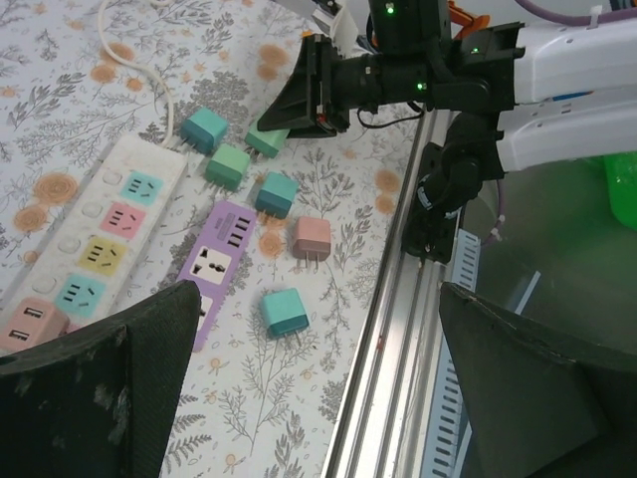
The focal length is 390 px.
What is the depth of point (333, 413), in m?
0.404
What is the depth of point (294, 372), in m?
0.410
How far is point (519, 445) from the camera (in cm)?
8.9
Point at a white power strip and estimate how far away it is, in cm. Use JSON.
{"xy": [81, 273], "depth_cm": 36.0}
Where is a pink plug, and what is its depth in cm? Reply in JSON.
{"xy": [313, 234], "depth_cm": 45.6}
